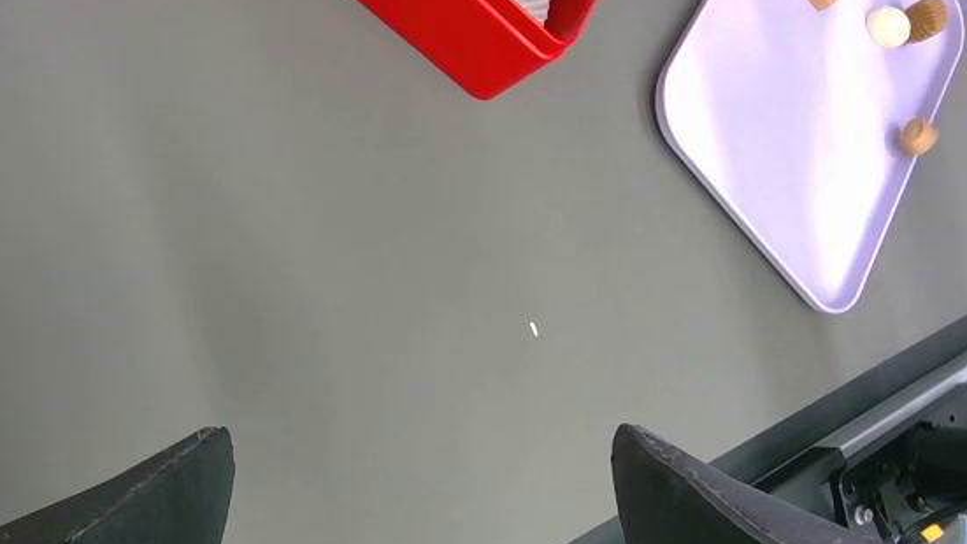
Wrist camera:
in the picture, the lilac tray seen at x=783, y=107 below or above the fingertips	Above.
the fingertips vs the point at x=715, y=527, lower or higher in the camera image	Higher.
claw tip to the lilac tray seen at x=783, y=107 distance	43.8 centimeters.
